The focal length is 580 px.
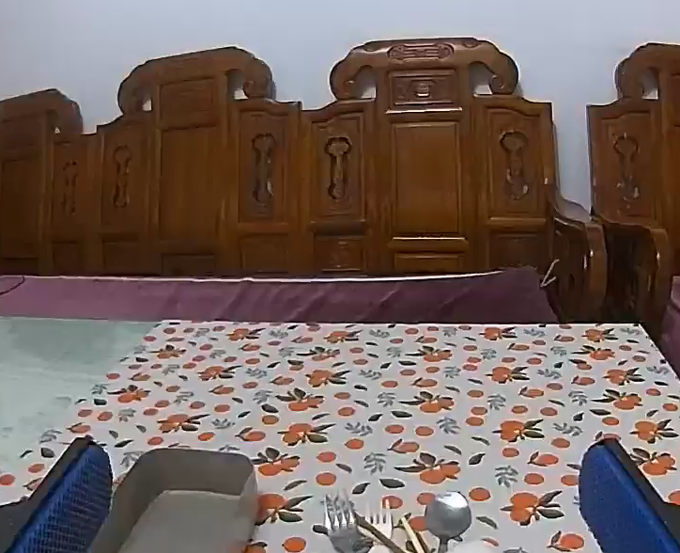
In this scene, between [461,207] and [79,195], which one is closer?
[461,207]

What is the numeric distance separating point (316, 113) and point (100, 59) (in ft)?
2.619

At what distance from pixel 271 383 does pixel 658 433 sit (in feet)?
1.676

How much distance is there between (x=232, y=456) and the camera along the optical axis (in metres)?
0.534

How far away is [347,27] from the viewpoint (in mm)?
1562

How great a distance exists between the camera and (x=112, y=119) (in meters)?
1.776

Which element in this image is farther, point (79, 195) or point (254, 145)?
point (79, 195)

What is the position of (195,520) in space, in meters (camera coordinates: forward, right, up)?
(0.511, -0.139, -0.234)

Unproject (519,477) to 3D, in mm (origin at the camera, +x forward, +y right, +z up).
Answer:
(548, 184, -205)

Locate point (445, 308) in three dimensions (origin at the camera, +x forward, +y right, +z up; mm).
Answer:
(1304, 240, -74)

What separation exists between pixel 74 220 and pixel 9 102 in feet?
1.856

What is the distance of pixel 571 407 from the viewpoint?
666 mm

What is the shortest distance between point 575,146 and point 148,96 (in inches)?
51.14

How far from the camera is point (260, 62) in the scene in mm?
1620

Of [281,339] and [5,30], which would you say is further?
[5,30]

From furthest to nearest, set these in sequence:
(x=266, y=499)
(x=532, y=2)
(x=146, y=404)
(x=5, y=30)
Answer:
(x=5, y=30) → (x=532, y=2) → (x=146, y=404) → (x=266, y=499)

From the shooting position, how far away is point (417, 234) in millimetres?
1558

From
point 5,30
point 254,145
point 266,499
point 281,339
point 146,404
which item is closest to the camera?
point 266,499

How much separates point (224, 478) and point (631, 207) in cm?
133.8

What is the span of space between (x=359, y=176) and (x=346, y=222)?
0.437ft

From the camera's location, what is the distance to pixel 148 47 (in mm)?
1696

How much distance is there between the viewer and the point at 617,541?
92mm

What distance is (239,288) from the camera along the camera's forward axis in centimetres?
152.7
